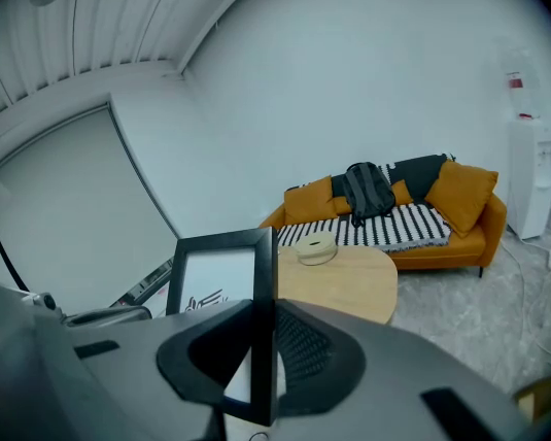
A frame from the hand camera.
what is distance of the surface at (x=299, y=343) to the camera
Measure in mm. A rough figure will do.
73
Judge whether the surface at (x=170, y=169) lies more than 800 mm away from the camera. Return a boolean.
True
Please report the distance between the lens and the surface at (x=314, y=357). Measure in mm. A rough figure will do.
60
